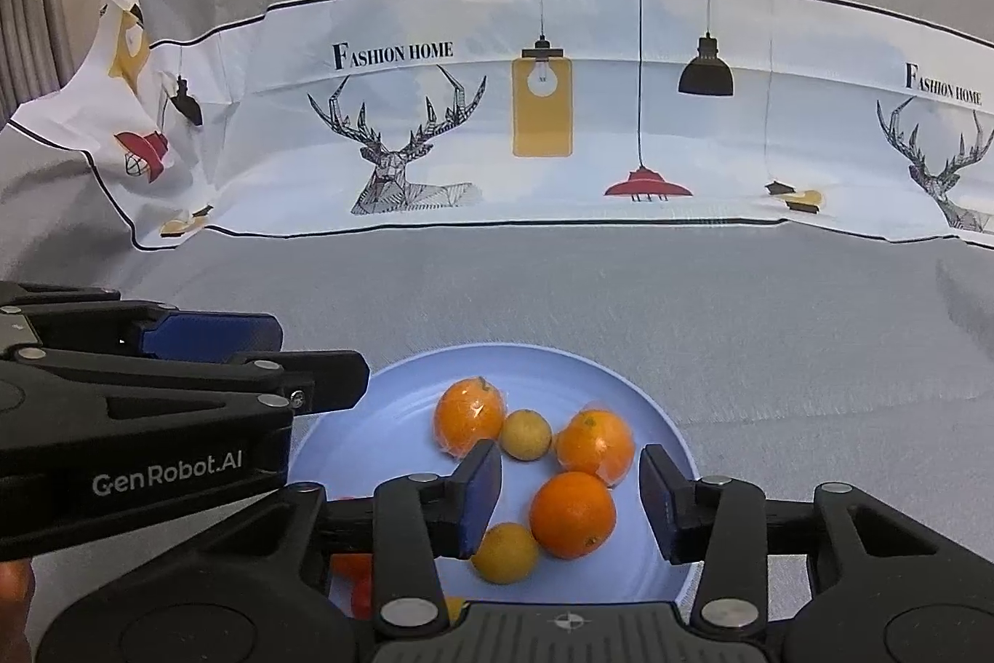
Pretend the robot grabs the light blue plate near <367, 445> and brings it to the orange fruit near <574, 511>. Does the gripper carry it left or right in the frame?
right
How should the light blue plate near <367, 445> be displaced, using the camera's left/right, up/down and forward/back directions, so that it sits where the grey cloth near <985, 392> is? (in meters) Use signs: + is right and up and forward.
(0.404, 0.017, 0.031)
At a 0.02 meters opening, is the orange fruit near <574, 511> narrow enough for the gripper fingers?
nope
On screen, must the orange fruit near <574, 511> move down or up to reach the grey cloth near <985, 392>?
up
